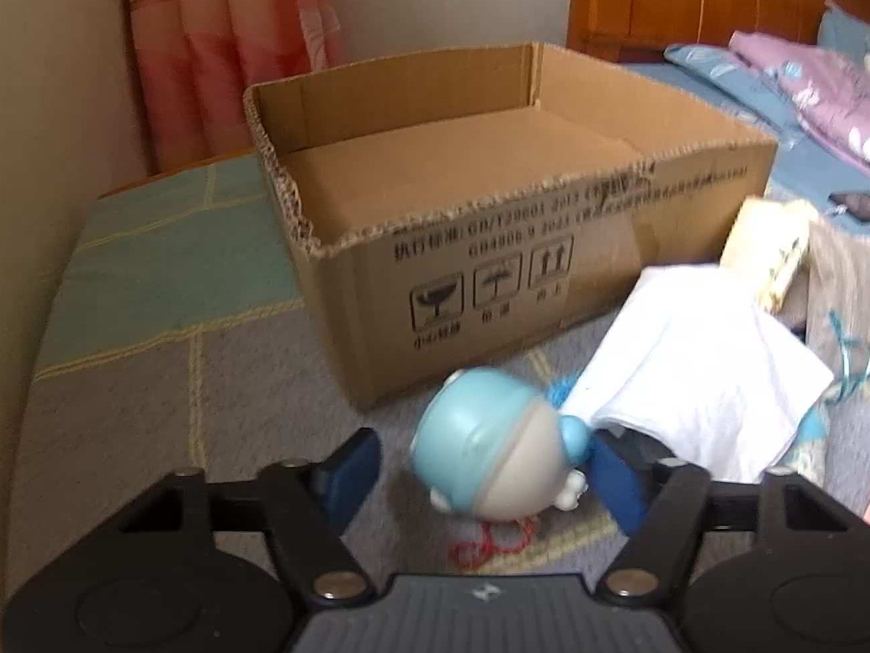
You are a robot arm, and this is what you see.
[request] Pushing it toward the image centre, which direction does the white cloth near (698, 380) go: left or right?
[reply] left
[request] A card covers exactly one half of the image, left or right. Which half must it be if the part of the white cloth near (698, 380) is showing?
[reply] left
